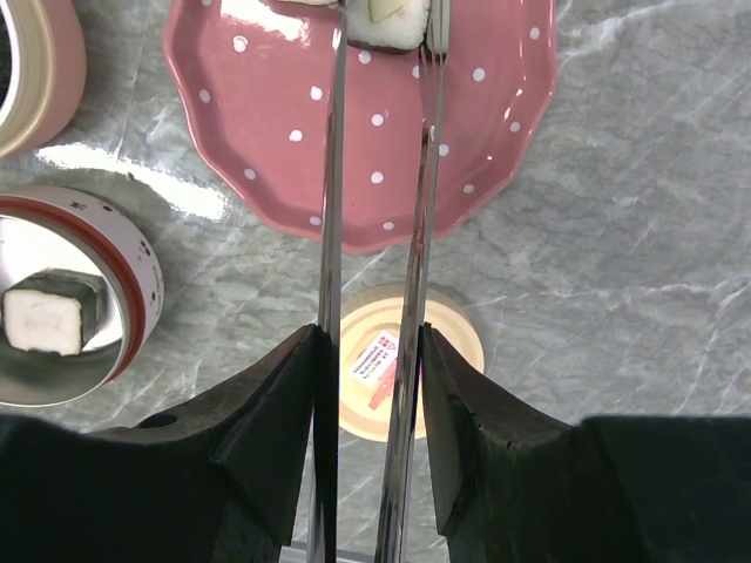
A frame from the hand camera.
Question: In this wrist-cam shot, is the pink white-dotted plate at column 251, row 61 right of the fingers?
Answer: no

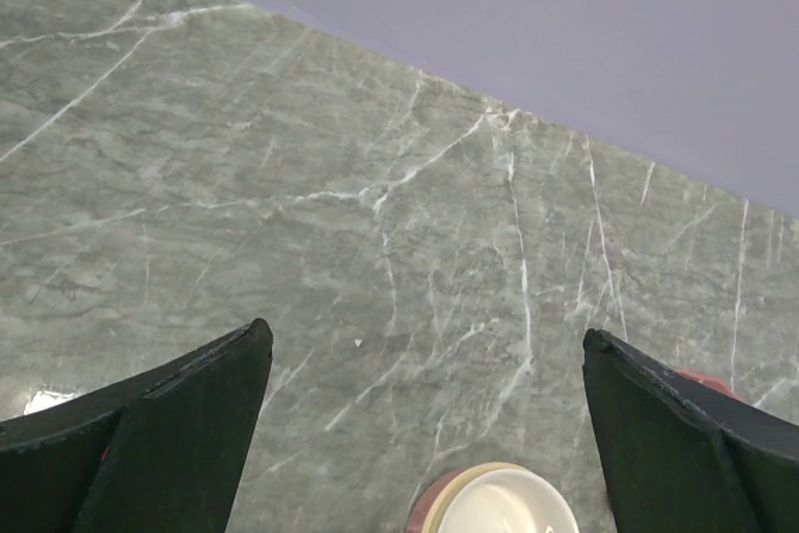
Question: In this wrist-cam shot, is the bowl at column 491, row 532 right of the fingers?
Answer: yes

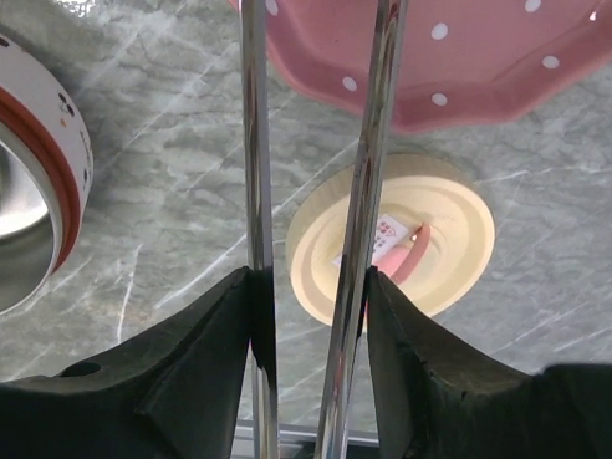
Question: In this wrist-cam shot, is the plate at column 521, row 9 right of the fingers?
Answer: yes

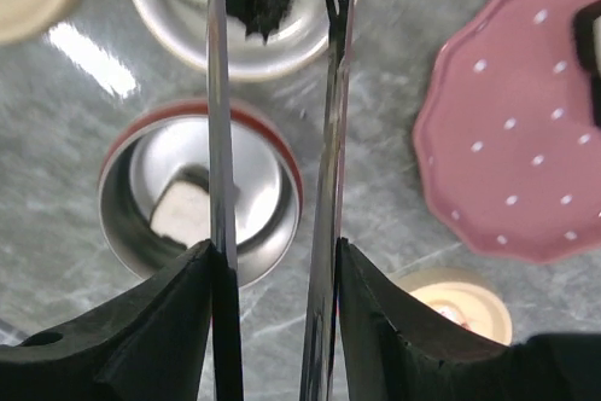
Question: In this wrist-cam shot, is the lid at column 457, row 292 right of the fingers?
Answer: yes

